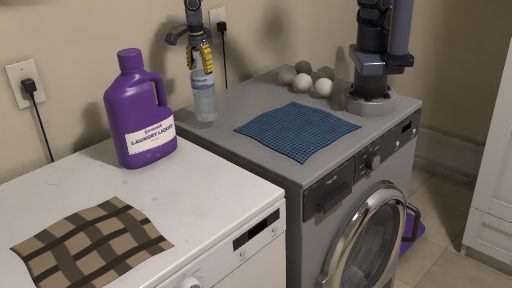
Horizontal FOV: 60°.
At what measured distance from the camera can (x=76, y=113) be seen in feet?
4.049

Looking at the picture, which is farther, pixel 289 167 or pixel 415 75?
pixel 415 75

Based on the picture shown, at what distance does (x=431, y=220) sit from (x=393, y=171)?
0.924 meters

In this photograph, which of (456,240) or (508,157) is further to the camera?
(456,240)

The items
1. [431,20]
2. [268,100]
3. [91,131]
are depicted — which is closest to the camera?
[91,131]

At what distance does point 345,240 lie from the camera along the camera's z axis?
4.055 ft

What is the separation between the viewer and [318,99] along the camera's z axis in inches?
57.06

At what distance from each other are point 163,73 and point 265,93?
345 mm

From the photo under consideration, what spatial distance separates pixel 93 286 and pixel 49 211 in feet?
0.929

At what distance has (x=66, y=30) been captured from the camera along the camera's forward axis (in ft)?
3.746

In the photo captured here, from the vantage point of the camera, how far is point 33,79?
1.114m

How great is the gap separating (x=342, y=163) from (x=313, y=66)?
904 millimetres

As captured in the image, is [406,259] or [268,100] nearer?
[268,100]

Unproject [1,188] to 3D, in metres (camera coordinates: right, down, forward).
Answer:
(-0.621, 0.108, 1.087)

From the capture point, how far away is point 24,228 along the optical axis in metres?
0.950

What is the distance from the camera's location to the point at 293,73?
1.523 metres

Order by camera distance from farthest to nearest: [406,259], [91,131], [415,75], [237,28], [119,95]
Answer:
[415,75] > [406,259] > [237,28] > [91,131] > [119,95]

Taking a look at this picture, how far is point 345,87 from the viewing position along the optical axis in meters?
1.524

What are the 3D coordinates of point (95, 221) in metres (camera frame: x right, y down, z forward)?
(-0.345, 0.167, 0.958)

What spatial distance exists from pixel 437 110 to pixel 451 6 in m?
0.549

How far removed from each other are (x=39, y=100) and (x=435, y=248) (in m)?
1.730

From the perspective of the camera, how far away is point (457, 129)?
2.371m

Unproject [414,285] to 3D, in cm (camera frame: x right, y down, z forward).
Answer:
(65.6, 58.5, 184.4)
